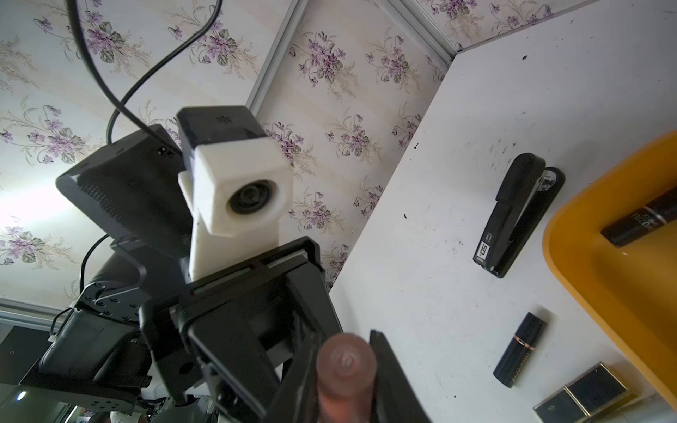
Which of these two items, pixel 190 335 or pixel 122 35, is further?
pixel 122 35

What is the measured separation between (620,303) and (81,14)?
893 millimetres

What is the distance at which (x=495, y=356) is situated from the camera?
0.956ft

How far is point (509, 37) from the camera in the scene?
0.481 m

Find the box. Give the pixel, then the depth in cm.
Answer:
(571, 263), 23.5 cm

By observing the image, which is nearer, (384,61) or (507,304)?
(507,304)

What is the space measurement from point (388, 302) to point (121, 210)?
1.439 feet

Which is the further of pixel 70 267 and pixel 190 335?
pixel 70 267

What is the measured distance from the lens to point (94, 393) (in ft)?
0.942

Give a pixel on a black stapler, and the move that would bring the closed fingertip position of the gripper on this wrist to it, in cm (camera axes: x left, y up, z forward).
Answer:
(513, 219), offset (-21.9, 3.9, 20.7)

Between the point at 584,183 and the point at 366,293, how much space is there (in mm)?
405

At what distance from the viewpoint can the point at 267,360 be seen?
99mm

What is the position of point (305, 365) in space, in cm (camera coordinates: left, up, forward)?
(1.1, -4.5, 7.4)

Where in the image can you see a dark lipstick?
(641, 219)

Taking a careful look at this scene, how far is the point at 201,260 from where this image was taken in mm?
120

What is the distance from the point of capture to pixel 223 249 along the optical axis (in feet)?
0.410

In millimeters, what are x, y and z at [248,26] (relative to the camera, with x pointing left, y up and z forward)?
(205, 379, 524)

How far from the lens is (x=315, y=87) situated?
61.0 centimetres

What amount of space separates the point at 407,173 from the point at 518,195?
0.314 meters

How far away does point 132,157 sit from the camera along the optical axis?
0.459ft
